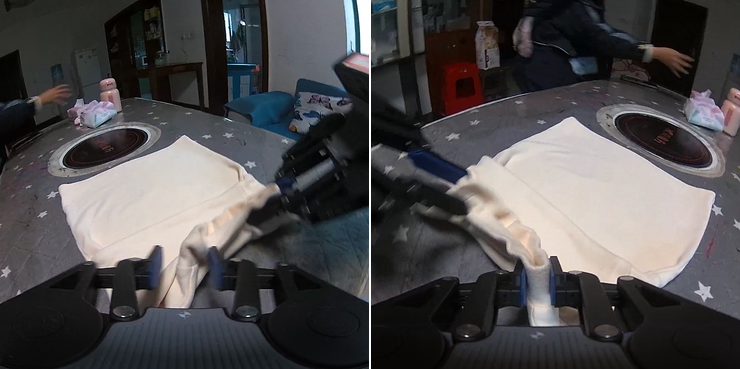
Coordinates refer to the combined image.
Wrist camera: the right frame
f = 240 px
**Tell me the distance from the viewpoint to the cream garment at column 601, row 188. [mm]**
292 mm

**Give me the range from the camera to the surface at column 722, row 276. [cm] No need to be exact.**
21 cm

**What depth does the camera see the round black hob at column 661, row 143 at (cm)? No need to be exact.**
45 cm

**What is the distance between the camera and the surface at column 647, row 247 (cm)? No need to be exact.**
22 cm

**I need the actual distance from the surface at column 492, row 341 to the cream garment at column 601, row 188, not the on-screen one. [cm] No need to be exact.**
26 cm

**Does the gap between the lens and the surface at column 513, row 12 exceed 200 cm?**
yes

